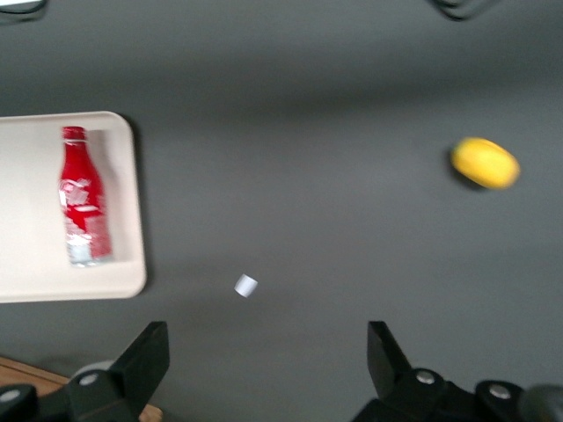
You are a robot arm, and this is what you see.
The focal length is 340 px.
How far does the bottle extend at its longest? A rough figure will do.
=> 19 centimeters
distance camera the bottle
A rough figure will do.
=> 45 centimeters
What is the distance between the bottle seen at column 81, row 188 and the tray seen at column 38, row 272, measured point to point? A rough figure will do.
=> 16 centimeters
